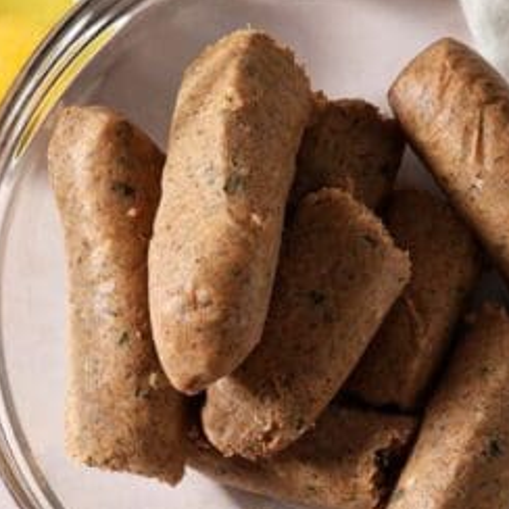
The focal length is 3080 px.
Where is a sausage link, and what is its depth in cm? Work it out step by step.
Location: (115, 297)
Endpoints: (92, 105), (132, 472)
Apparent span = √((132 - 92)² + (472 - 105)²) = 369 px
True span ≈ 10.4 cm
Distance from the camera = focal length · true span / apparent span = 3080 · 10.4 / 369 = 86.8 cm
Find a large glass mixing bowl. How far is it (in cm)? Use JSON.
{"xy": [353, 53], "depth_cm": 93.2}
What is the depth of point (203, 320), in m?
0.826
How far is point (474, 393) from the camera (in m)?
0.868
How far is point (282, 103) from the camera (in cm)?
86.0
